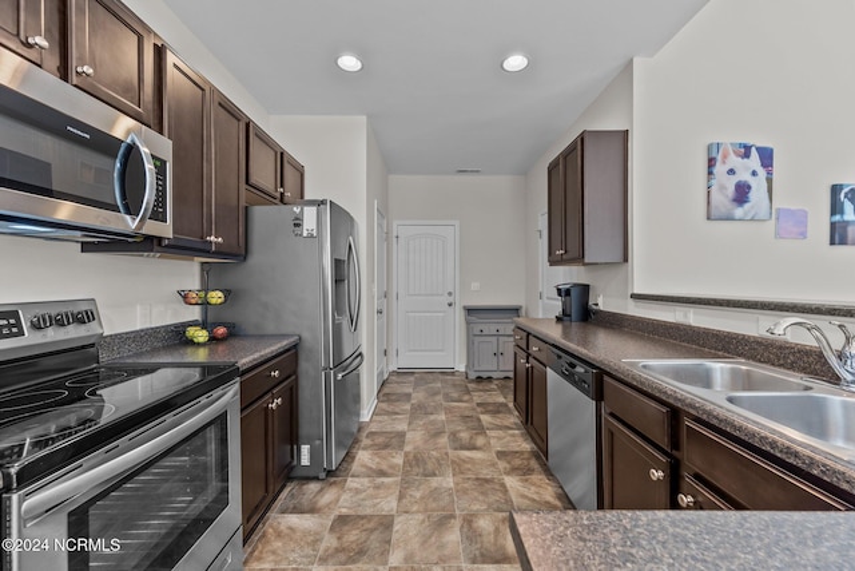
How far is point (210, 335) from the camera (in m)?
2.25
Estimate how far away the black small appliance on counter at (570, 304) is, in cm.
324.4
